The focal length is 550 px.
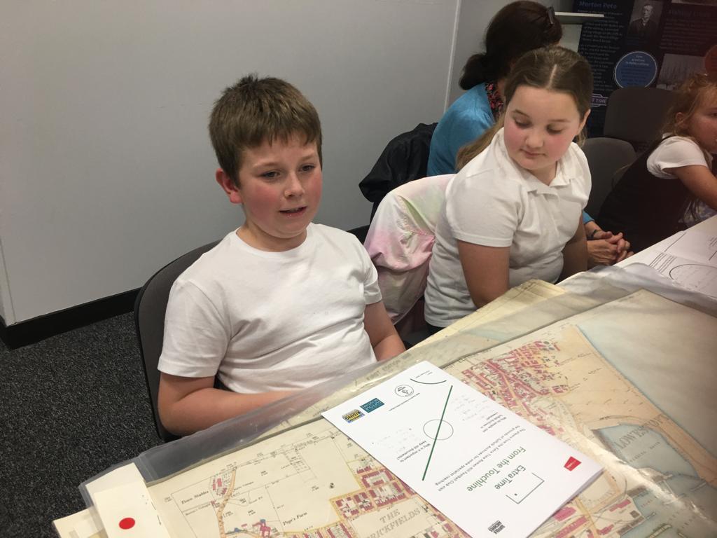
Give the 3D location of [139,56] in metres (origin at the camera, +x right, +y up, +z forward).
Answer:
(-0.75, 0.73, 1.89)

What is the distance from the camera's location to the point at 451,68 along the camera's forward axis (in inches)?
116

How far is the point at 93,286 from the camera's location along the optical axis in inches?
82.4

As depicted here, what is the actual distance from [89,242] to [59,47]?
661 millimetres

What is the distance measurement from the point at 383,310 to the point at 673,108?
1.21 meters

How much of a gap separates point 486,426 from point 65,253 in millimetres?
1789

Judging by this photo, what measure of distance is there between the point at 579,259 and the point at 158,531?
118 centimetres

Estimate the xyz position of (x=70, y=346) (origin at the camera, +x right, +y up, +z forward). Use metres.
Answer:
(-1.05, -0.28, 2.01)

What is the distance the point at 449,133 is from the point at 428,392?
3.70 ft

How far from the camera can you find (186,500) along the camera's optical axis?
21.6 inches

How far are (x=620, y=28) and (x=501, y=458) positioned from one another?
194cm

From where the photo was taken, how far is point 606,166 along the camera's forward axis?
1.89 metres

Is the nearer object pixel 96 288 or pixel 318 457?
pixel 318 457

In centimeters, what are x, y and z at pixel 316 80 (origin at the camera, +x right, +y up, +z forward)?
(-18, 82, 239)

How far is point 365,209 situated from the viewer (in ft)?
9.54

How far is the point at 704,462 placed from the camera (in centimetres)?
50

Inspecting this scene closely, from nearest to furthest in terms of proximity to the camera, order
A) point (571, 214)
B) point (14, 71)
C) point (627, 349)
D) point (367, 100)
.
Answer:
point (627, 349) < point (571, 214) < point (14, 71) < point (367, 100)

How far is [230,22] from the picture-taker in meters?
2.05

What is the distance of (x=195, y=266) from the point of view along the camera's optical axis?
855mm

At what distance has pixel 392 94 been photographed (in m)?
2.73

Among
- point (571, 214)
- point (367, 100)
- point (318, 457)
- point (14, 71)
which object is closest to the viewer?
point (318, 457)

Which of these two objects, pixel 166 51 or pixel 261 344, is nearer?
pixel 261 344

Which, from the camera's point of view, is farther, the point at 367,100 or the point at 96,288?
the point at 367,100
